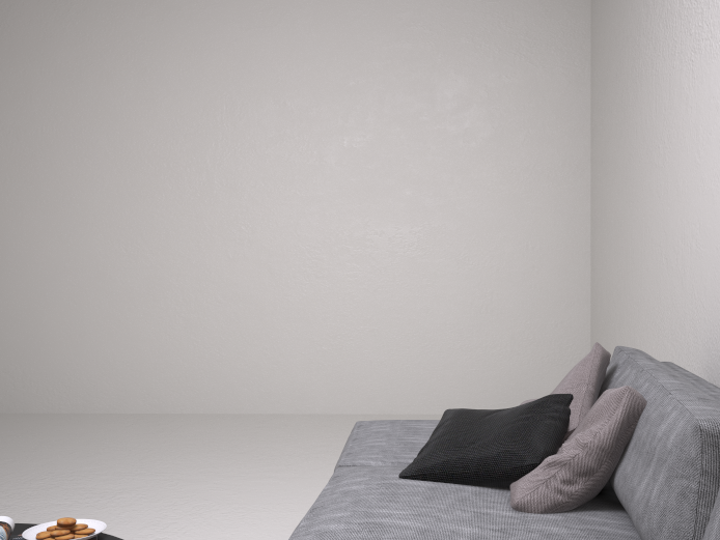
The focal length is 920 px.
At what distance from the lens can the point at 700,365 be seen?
295 centimetres

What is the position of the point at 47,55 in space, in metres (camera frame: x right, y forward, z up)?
(-2.17, 6.68, 1.50)

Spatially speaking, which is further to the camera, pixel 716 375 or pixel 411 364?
pixel 411 364

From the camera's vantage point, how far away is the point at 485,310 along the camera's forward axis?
6267mm

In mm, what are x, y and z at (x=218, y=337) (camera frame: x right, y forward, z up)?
(-983, 6526, -473)

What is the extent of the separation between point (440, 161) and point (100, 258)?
8.14 feet

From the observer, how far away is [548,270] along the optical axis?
6208mm

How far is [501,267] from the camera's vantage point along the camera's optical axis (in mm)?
6249

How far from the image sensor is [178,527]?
3.70m

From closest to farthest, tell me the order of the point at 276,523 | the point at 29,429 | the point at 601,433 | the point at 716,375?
the point at 601,433 < the point at 716,375 < the point at 276,523 < the point at 29,429

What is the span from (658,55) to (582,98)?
2.49 m

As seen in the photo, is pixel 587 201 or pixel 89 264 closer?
pixel 587 201

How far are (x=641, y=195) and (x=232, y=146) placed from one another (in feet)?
10.7

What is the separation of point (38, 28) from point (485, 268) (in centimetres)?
354

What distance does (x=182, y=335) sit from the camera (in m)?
6.56

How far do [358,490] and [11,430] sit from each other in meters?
4.32

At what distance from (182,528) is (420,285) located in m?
3.02

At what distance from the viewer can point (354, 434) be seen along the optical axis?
9.83ft

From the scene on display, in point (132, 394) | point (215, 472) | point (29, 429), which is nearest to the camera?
point (215, 472)

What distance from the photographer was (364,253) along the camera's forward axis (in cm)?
638

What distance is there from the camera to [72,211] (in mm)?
6665

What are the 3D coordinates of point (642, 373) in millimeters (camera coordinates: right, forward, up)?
(741, 2353, -272)

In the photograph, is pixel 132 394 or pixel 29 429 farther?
pixel 132 394
